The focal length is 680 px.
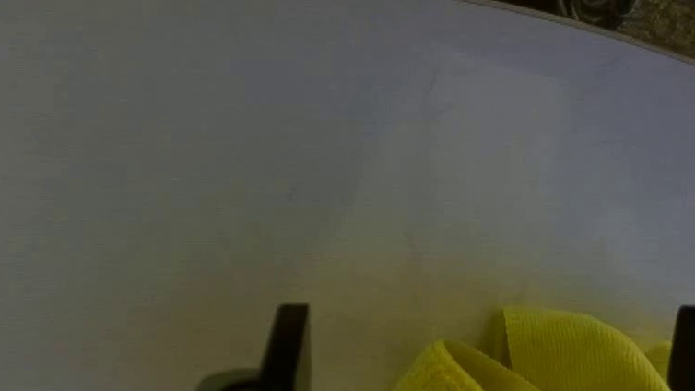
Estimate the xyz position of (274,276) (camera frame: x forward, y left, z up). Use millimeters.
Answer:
(285, 31, -34)

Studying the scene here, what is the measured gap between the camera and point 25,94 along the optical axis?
26.8 centimetres

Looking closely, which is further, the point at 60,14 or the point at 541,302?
the point at 541,302

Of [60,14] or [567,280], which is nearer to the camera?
[60,14]

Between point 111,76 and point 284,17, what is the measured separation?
2.81 inches

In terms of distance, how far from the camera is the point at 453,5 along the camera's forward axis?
0.911ft

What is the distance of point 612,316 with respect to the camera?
11.81 inches

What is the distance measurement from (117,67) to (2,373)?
0.135 m

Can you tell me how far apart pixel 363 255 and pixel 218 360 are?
0.250 ft

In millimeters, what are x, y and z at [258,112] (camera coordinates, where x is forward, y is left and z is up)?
(276, 36, 33)

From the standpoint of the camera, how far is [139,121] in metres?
0.273

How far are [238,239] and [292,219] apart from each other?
2.4 centimetres

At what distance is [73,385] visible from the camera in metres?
0.283

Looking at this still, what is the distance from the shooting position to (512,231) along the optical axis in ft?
0.954

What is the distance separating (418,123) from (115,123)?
0.398ft

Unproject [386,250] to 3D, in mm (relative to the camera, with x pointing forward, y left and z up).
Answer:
(287, -17, -24)

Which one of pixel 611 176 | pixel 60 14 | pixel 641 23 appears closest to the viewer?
pixel 60 14

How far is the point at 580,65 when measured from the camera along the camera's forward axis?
11.21 inches

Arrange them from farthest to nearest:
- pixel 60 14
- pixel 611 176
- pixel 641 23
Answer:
pixel 641 23, pixel 611 176, pixel 60 14

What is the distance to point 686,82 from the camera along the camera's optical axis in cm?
29.0

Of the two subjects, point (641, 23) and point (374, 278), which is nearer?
point (374, 278)

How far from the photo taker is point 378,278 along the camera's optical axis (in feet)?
0.946

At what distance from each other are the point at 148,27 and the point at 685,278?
9.99 inches
